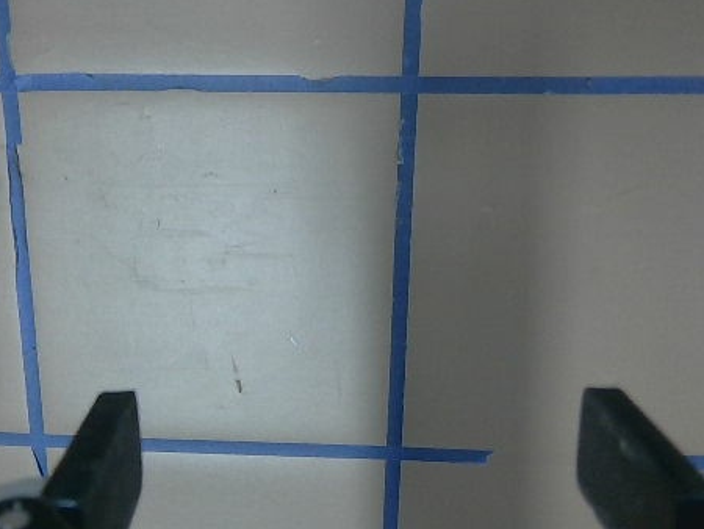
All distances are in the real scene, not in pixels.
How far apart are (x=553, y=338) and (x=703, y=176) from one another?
0.428ft

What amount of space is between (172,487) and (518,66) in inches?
13.91

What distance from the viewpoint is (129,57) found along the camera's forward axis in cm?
42.0

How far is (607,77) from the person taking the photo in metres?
0.424

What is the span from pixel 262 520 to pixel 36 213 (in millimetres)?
255

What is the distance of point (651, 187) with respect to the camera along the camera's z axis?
1.453 ft

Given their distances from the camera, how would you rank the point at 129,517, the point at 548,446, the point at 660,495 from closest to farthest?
the point at 660,495 < the point at 129,517 < the point at 548,446

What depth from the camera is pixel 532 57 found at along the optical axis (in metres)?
0.421

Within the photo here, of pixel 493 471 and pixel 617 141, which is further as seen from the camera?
pixel 493 471

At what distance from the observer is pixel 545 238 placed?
0.452 metres

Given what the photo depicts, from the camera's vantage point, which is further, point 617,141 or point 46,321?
point 46,321

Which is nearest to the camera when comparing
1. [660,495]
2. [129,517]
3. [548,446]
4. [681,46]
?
[660,495]

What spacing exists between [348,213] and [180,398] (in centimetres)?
16.7

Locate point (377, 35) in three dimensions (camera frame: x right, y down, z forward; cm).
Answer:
(1.5, -13.2, 41.7)

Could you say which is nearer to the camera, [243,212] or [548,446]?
[243,212]

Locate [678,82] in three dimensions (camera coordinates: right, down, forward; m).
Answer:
(0.186, -0.104, 0.425)

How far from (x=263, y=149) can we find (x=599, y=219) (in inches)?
8.12

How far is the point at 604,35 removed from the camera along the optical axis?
1.371ft

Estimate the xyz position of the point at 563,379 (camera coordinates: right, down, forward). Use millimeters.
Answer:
(134, 73, 478)

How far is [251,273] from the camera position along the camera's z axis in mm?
458

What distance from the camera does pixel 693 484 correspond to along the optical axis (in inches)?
4.45

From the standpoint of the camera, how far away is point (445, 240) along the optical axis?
0.452 m

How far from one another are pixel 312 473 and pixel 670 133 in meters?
0.309
